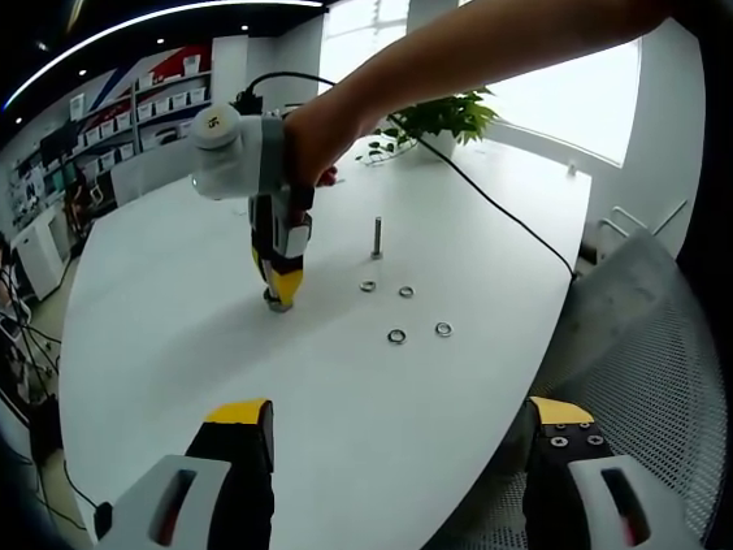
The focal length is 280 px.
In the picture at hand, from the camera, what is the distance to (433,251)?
40.7 cm

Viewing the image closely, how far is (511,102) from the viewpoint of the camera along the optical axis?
1.847 m

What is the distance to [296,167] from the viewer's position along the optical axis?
209mm

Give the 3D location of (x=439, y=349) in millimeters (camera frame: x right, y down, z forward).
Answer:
(72, 73, 259)

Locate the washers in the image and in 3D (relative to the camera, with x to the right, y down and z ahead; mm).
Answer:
(397, 337), at (30, 63, 272)

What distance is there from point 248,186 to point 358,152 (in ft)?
2.913

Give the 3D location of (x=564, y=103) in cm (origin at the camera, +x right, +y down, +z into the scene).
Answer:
(159.6, -146.5, 150.7)

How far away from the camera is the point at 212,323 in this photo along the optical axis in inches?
11.00

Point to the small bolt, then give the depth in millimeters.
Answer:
(378, 235), 370 millimeters

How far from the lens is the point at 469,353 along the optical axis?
9.96 inches

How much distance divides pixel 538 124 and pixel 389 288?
241.9cm

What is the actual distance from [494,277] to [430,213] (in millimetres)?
212

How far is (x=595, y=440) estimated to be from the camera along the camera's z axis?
0.180 feet

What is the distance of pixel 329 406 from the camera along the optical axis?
0.209 meters

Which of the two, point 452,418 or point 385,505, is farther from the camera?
point 452,418

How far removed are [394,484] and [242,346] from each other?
19.3cm

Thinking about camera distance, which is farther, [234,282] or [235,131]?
[234,282]

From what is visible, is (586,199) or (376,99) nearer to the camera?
(376,99)

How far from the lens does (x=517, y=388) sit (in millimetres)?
215
